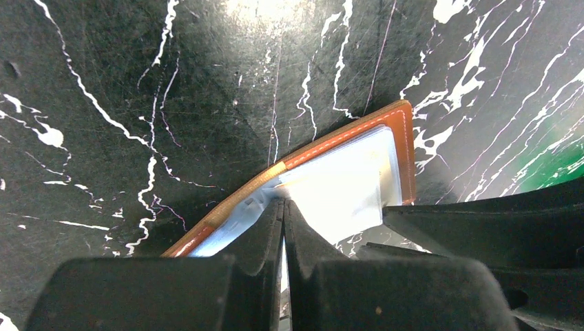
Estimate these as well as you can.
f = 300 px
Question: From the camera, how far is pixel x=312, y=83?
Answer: I'd say 10.5 centimetres.

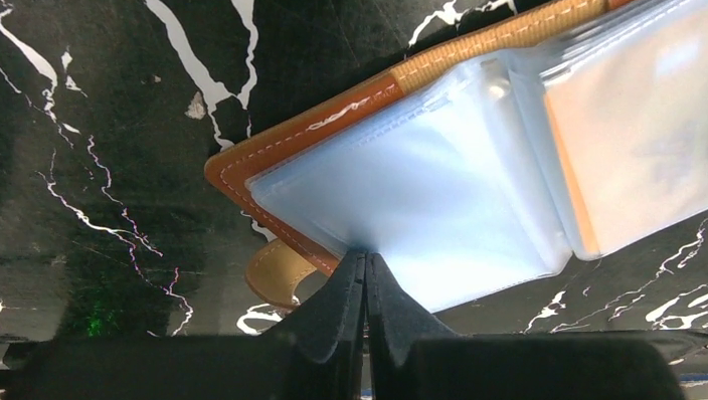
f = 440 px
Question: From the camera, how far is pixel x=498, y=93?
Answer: I'd say 10.0 centimetres.

